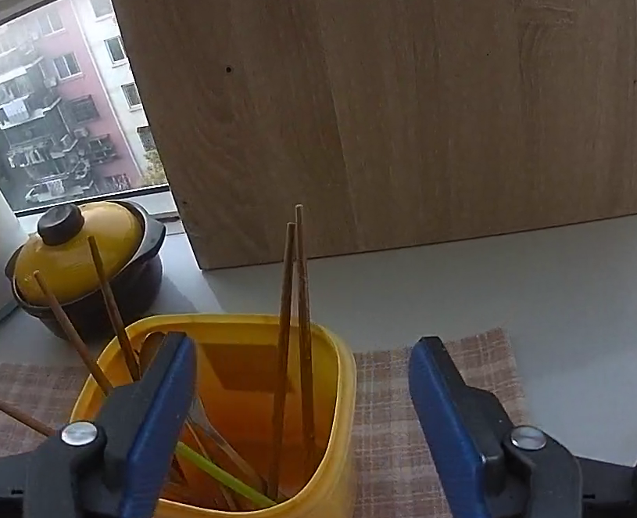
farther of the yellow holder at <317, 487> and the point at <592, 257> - the point at <592, 257>
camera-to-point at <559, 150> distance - 41.6 cm
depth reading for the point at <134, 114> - 55.3 cm
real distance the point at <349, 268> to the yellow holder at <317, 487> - 31.2 cm
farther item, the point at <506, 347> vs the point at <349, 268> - the point at <349, 268>
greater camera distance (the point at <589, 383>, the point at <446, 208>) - the point at <446, 208>
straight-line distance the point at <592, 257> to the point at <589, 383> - 14.8 cm
